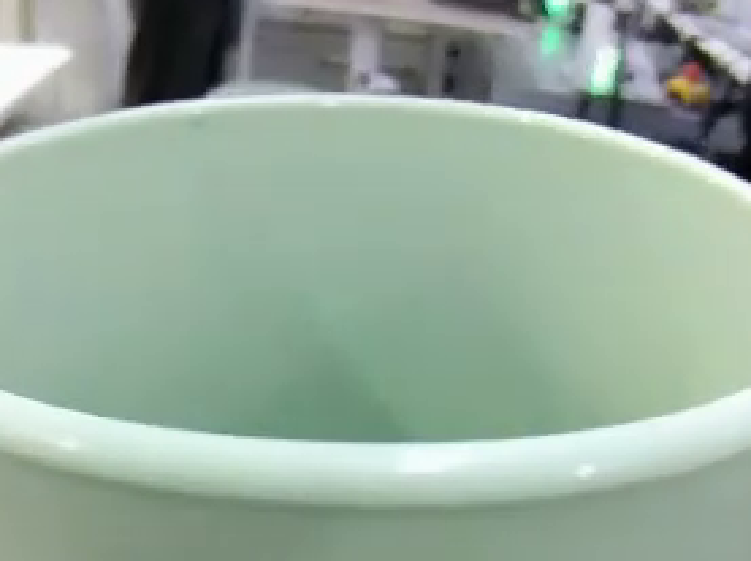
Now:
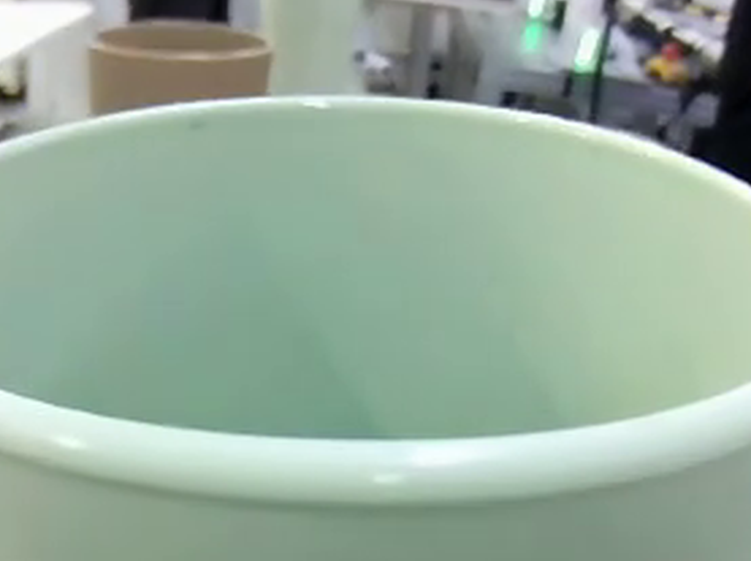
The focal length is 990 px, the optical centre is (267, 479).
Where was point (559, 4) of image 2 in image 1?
[579, 6]
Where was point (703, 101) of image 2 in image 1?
[726, 126]
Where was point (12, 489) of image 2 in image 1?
on the gripper
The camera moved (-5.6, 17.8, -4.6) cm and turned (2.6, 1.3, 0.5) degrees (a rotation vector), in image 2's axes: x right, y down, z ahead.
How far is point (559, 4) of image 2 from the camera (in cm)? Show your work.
In image 1: (579, 6)
Lens distortion: too large to triangulate
Estimated depth ~ 221.1 cm
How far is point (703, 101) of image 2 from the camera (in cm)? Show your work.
In image 1: (726, 126)
Lens distortion: too large to triangulate
Estimated depth ~ 205.9 cm
